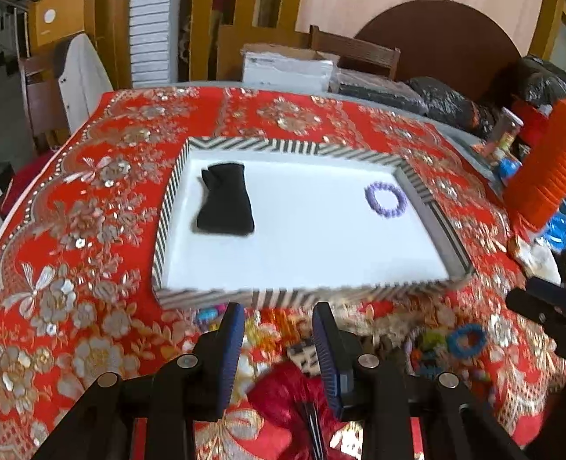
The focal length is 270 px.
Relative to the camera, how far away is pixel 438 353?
199mm

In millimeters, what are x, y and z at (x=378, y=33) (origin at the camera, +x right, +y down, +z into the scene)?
(438, -906, 938)

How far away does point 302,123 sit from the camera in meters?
0.493

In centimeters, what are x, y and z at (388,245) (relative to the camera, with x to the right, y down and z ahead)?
(12.5, 1.7, 30.3)

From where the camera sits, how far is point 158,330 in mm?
197

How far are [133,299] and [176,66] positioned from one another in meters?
1.255

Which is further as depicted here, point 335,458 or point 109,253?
point 109,253

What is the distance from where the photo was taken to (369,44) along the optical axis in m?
0.850

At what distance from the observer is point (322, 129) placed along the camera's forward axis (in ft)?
1.612

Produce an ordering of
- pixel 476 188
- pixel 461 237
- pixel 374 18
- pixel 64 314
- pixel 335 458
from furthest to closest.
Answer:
pixel 374 18
pixel 476 188
pixel 461 237
pixel 64 314
pixel 335 458

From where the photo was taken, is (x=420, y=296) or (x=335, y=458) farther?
(x=420, y=296)

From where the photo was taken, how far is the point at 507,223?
398 mm

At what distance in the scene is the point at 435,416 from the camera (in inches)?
2.00

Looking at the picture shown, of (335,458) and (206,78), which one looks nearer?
(335,458)

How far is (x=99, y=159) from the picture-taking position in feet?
1.113

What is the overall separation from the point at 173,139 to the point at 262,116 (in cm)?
18.5

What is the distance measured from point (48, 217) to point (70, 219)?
1.72 inches

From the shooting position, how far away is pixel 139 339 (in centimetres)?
18.7

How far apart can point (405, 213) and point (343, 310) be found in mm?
187

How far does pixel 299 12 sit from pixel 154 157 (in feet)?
3.477

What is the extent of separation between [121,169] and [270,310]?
288 mm

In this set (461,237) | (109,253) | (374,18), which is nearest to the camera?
(109,253)

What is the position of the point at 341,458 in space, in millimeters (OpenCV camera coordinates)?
(44, 168, 143)
